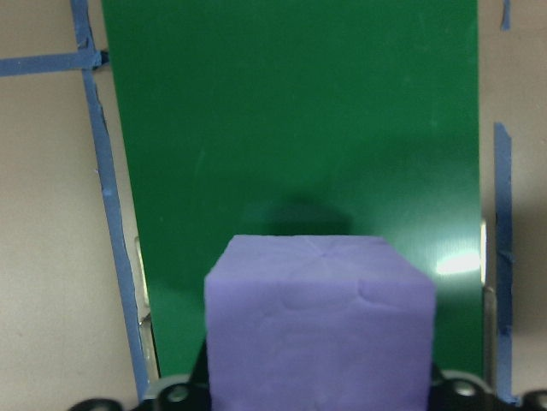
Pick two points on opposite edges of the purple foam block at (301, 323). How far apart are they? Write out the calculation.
Real size ≈ 6.2 cm
Edges: (207, 323), (432, 323)
Size in pixels = 432 - 207 = 225 px
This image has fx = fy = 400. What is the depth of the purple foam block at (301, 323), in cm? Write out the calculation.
Distance = focal length * real size / size in pixels = 400 * 6.2 / 225 = 11.0 cm
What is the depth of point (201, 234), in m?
0.17
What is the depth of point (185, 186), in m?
0.17
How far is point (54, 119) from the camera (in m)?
0.24
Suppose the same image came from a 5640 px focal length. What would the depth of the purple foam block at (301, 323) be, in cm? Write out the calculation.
Distance = focal length * real size / size in pixels = 5640 * 6.2 / 225 = 155.4 cm
